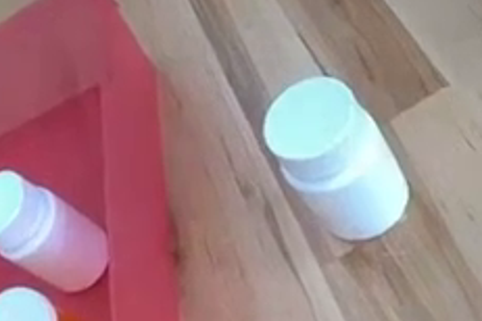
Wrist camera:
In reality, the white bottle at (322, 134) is 37 millimeters wide.
